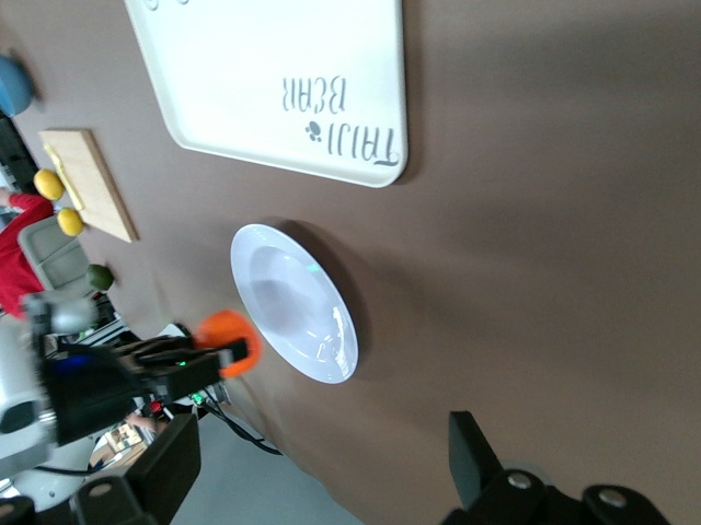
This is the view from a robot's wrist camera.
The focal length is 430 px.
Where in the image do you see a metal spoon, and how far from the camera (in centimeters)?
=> Can't see any metal spoon.
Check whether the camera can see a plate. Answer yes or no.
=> Yes.
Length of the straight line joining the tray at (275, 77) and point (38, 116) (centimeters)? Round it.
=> 95
